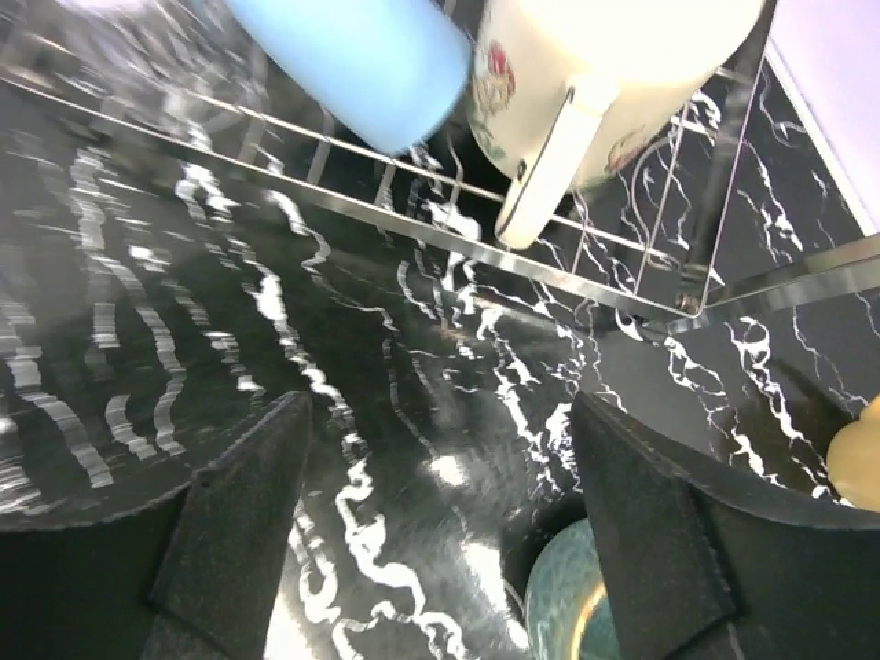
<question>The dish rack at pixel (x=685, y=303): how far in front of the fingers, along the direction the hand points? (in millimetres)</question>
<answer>Roughly 121 millimetres</answer>
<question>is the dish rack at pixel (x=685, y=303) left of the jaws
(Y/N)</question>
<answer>N</answer>
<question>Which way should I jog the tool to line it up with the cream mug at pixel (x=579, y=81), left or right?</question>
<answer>Right</answer>
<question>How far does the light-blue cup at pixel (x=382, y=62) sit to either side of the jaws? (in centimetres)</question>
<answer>Left: 2.7 centimetres</answer>
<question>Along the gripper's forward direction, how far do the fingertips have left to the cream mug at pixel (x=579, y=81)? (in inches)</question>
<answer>Roughly 4.7 inches</answer>
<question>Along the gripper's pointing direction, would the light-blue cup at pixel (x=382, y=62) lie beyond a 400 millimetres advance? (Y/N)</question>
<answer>N</answer>
